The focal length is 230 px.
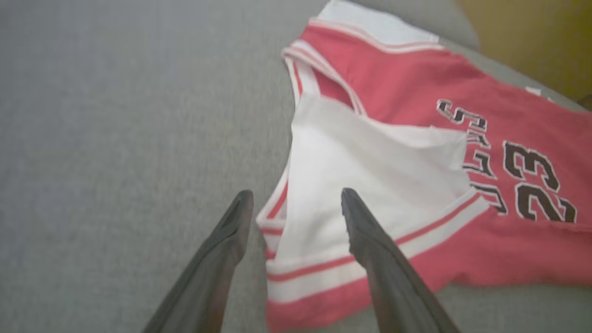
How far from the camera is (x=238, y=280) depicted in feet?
0.381

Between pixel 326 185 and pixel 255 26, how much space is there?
0.173 meters

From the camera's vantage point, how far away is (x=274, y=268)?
11.3 cm

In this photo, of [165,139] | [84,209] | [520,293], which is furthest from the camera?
[520,293]

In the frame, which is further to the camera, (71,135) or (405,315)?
(71,135)

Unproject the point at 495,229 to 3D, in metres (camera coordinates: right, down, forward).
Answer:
(0.138, 0.037, 0.152)

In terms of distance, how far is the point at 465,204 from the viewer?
14.9cm

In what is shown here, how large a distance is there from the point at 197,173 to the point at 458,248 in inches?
6.58

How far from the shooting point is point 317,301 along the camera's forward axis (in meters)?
0.111

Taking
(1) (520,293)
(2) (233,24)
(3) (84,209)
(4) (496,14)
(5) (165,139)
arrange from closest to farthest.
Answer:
1. (3) (84,209)
2. (5) (165,139)
3. (1) (520,293)
4. (2) (233,24)
5. (4) (496,14)

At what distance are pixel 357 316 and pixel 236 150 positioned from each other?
12.1 centimetres

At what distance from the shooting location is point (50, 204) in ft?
0.348

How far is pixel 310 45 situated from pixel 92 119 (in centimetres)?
17.6

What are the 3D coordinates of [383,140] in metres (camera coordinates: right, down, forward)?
(0.060, -0.025, 0.156)

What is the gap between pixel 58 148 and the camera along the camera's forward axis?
117 millimetres

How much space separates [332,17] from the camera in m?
0.250

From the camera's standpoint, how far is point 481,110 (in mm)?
233

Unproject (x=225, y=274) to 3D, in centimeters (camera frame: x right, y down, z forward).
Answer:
(-2.2, 3.1, 7.2)

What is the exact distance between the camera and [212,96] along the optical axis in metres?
0.157

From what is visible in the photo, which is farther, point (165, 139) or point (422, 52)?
point (422, 52)

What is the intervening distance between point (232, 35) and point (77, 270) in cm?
19.8

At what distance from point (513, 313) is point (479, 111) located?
0.189m

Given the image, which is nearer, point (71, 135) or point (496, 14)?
point (71, 135)
